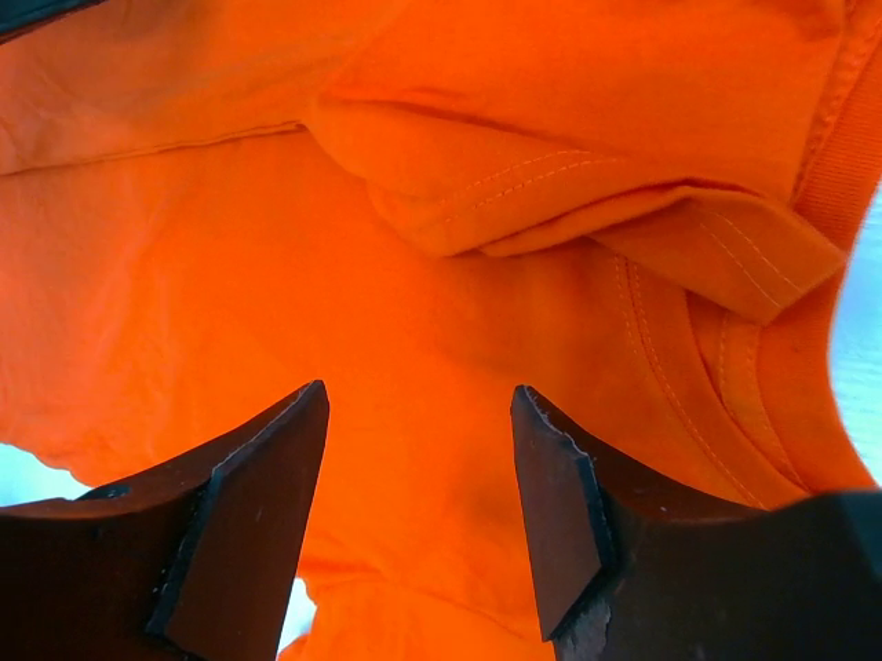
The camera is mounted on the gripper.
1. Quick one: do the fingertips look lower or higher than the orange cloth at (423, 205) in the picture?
lower
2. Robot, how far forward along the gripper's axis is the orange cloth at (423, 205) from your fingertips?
7.5 centimetres
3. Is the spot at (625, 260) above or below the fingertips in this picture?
above
